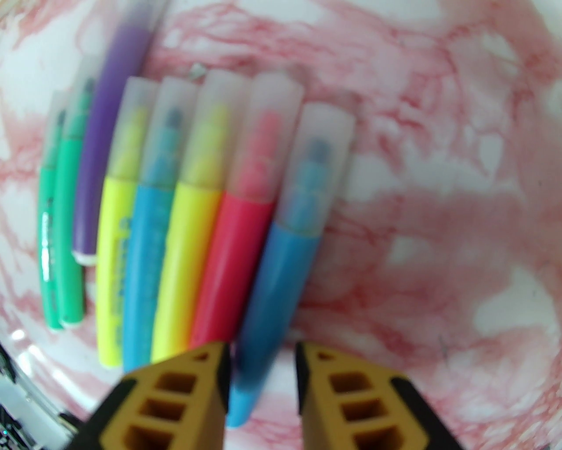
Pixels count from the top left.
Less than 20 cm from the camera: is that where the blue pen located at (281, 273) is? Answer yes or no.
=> yes
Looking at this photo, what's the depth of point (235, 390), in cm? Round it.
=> 10
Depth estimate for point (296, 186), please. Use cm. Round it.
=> 8
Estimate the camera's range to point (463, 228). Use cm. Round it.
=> 8
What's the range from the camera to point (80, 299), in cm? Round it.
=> 12
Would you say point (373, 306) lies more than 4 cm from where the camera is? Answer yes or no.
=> yes
